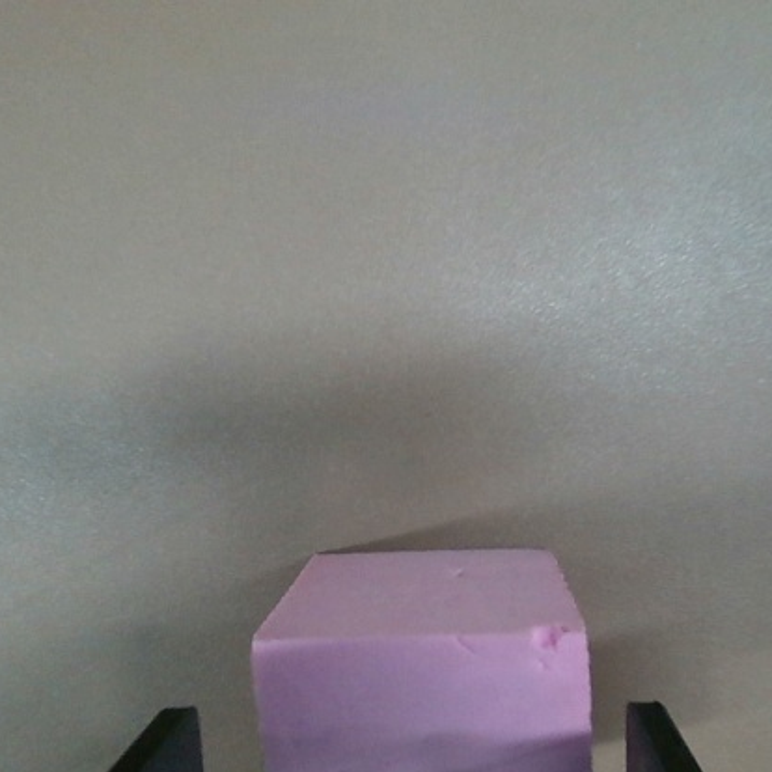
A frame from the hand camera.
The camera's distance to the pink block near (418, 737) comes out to 5.4 inches.
